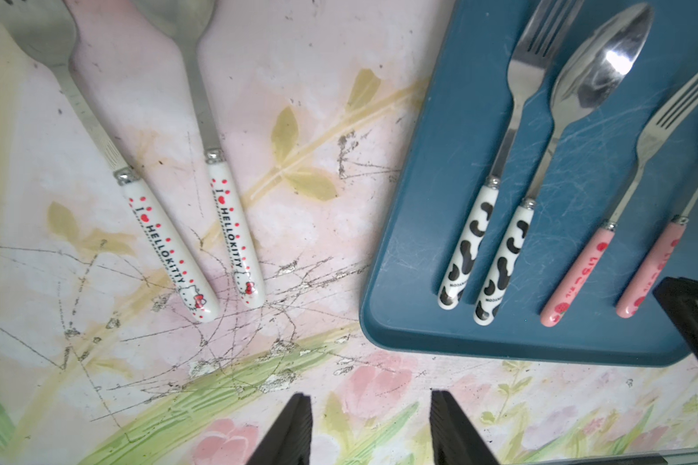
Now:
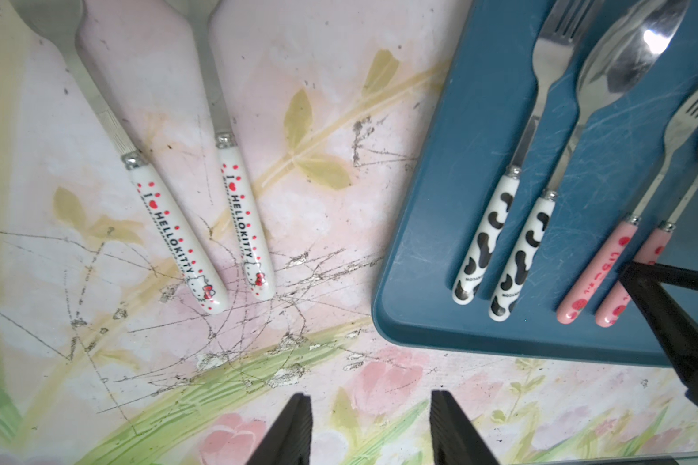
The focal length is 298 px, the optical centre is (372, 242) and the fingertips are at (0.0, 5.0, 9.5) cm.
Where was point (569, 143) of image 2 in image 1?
[546, 154]
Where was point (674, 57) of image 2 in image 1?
[641, 73]
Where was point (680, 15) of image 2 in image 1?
[643, 36]
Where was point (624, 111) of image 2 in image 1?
[598, 123]
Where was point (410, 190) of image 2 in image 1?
[394, 200]
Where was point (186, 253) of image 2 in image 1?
[177, 263]
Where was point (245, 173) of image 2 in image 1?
[234, 186]
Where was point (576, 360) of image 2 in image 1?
[562, 361]
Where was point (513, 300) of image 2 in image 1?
[496, 305]
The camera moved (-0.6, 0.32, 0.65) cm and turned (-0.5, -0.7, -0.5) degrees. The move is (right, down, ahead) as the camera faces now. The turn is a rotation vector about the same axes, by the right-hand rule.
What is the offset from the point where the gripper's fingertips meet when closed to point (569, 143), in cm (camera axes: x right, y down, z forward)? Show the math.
In image 1: (546, 154)
Lens distortion: small
Corrected for the turn = (546, 154) rotated by (0.5, 0.7, 0.5) degrees = (552, 152)
Shift in x = 552 - 569 = -17 px
Pixels from centre = 552 - 372 = 180 px
Depth = (focal length * move right - pixels from centre * move ahead) / shift = (298 * (-0.6) - 180 * 0.65) / (-17) = (-178.8 - 117) / (-17) = -295.8 / (-17) = 17.4 cm
Right of the camera ≈ 11.6 cm
Down from the camera ≈ -5.5 cm
From the fingertips = (right, down, depth) - fingertips = (11.6, -5.5, 17.4) - (0.0, 5.0, 9.5) = (11.6, -10.5, 7.9) cm
Is that point where the fingertips would close? no
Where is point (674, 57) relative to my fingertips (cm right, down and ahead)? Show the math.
In image 1: (641, 73)
Lens distortion: small
Corrected for the turn = (641, 73) rotated by (0.5, 0.7, 0.5) degrees = (651, 70)
Shift in x = 651 - 674 = -23 px
Pixels from centre = 651 - 372 = 279 px
Depth = (focal length * move right - pixels from centre * move ahead) / shift = (298 * (-0.6) - 279 * 0.65) / (-23) = (-178.8 - 181.35) / (-23) = -360.15 / (-23) = 15.7 cm
Right of the camera ≈ 16.0 cm
Down from the camera ≈ -9.2 cm
From the fingertips = (right, down, depth) - fingertips = (16.0, -9.2, 15.7) - (0.0, 5.0, 9.5) = (16.0, -14.2, 6.2) cm
Is that point where the fingertips would close? no
